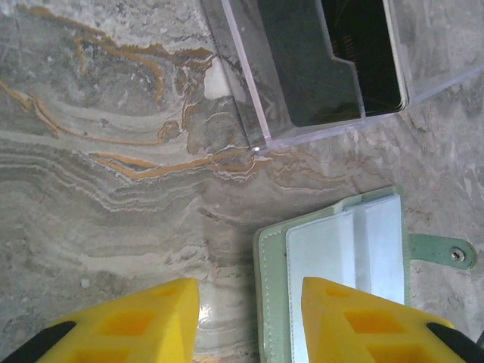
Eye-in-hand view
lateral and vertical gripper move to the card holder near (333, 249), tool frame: right: 0.043 m and down: 0.026 m
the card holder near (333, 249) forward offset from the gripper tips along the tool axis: 0.055 m
